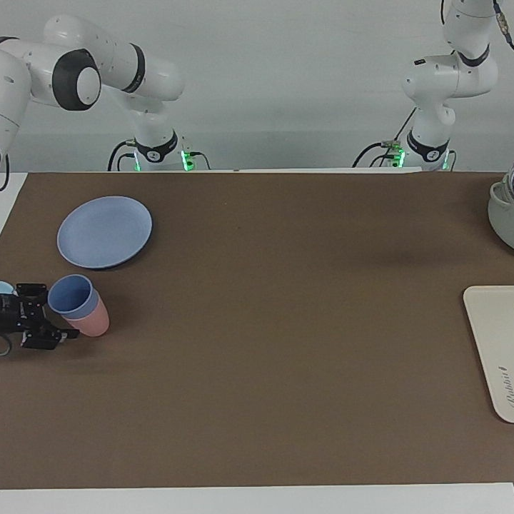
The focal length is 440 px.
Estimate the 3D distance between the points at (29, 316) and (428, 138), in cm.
109.3
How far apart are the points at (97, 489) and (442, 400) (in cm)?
66.5
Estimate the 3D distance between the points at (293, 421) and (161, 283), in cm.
43.8
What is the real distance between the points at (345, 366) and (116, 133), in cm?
148.0
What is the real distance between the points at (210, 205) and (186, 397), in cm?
51.0
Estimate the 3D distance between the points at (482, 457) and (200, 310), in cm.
64.0
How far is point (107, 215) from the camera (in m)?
1.135
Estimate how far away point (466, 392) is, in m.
0.888
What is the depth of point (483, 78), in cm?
111.4
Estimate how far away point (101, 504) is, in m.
0.764
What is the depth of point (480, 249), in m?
1.099
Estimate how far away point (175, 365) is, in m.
0.910
